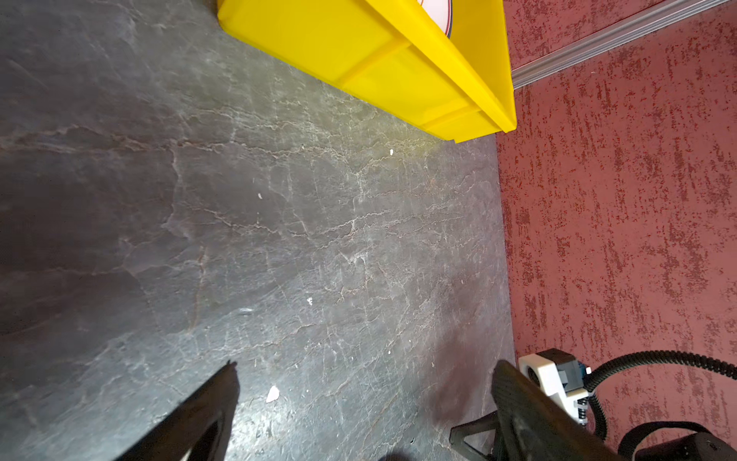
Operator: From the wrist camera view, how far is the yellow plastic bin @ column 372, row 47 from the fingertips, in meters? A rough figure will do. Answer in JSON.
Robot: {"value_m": 0.19}
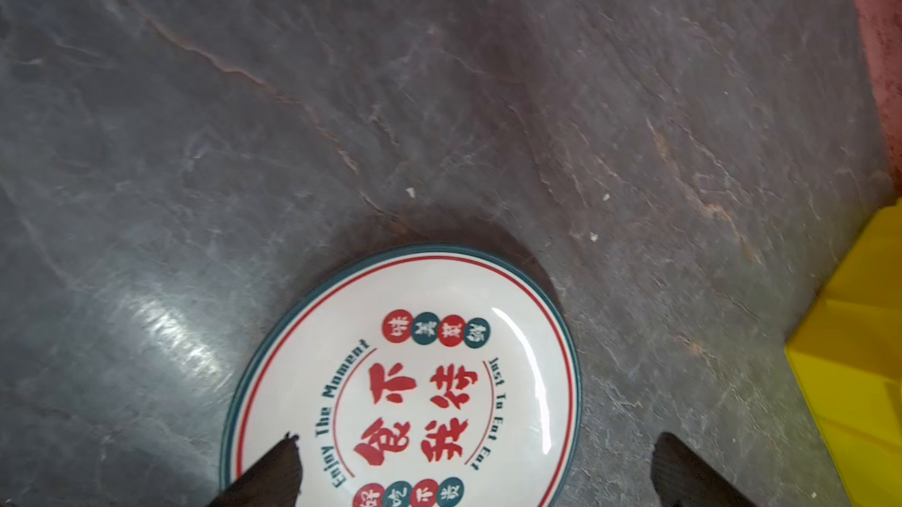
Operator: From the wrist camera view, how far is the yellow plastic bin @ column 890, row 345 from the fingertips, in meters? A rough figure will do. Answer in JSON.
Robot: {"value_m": 0.40}
